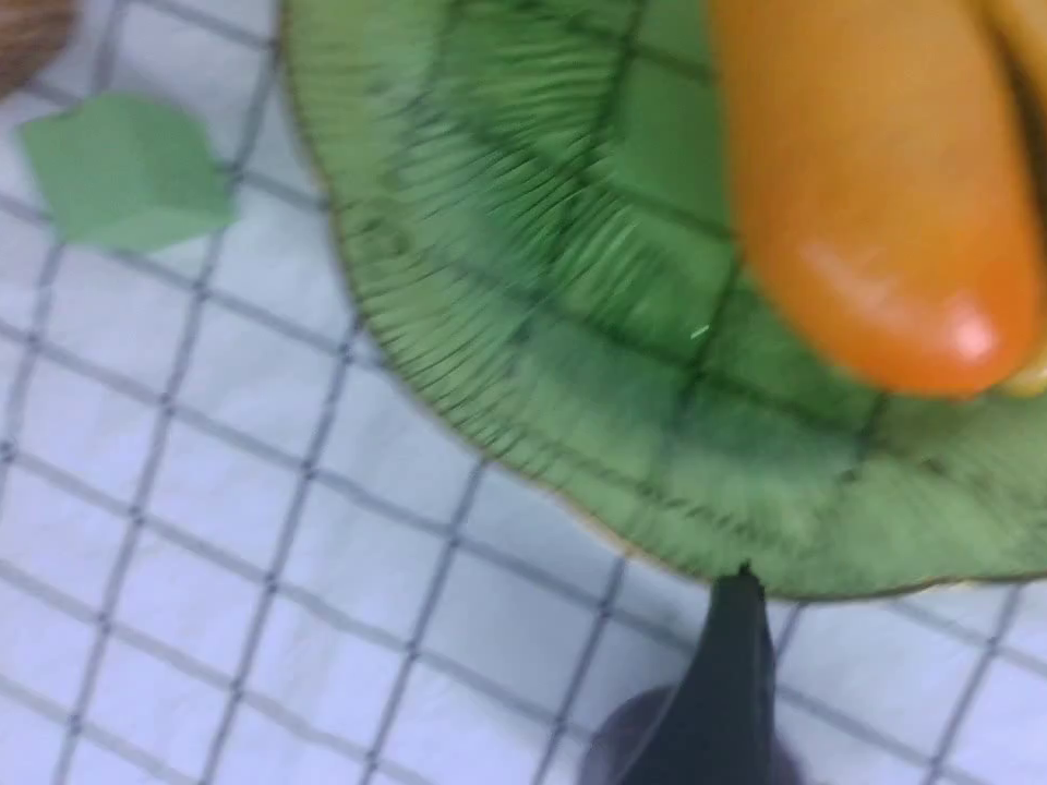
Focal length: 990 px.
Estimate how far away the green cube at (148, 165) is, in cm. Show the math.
True size ≈ 4.5 cm
Edges: (49, 204), (208, 143)
Size in pixels = √((208 - 49)² + (204 - 143)²) = 170 px
Depth = focal length × true size / size in pixels = 990 × 4.5 / 170 = 26.2 cm
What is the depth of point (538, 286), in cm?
27.5
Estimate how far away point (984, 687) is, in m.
0.267
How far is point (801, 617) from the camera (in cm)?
27.4
